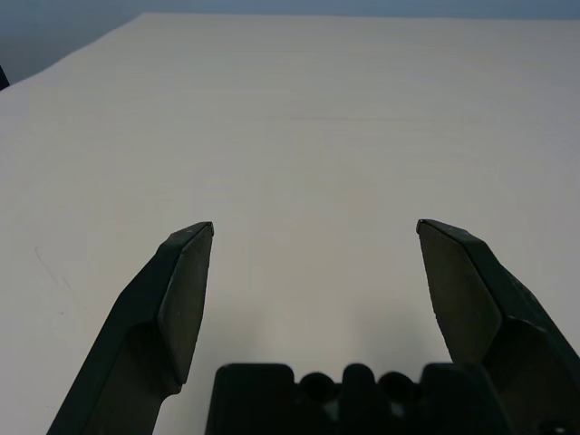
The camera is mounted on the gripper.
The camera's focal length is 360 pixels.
camera to pixel column 234, row 420 distance pls Around 56 millimetres.
Which of the two, pixel column 552, row 343 or pixel column 458, row 352, is further from the camera? Pixel column 458, row 352.
What is the depth value of pixel column 516, row 371? Around 79 millimetres.
Kindly provide the distance between pixel column 178, row 314 and pixel column 234, row 420. Around 40 millimetres.
I want to know how far pixel column 516, row 371 is from pixel column 552, row 343. Around 13 millimetres.
Estimate the camera's range to pixel column 164, row 309. Around 81 millimetres.
Depth reading at pixel column 178, row 314? Around 90 millimetres.
Estimate the camera's range to pixel column 515, row 399. Around 79 millimetres.
